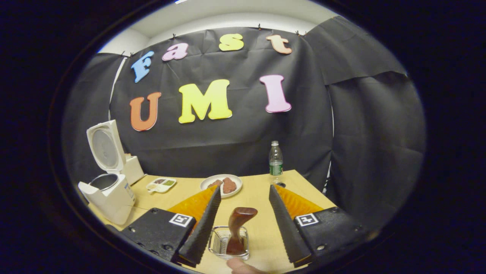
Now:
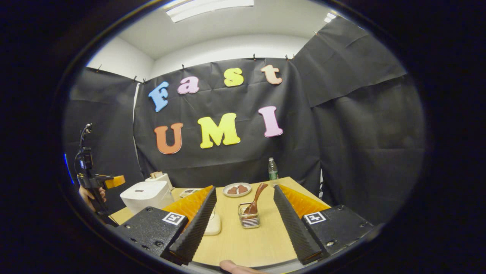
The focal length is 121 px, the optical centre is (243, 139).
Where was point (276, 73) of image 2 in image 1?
[285, 43]
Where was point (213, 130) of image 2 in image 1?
[197, 100]
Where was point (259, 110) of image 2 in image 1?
[261, 78]
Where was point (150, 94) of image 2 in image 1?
[133, 65]
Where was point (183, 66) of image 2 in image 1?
[174, 35]
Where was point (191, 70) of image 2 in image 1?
[182, 38]
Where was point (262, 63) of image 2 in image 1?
[269, 33]
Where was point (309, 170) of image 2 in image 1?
[317, 162]
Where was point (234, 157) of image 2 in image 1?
[222, 137]
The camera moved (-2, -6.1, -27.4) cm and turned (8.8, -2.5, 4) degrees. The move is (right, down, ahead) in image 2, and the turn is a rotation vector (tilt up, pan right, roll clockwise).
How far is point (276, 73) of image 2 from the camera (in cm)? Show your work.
Same point in image 1: (285, 43)
Lens distortion: too large to triangulate
Depth by eye ≈ 107.5 cm
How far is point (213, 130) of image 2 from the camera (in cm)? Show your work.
Same point in image 1: (197, 100)
Lens distortion: too large to triangulate
Depth by eye ≈ 102.0 cm
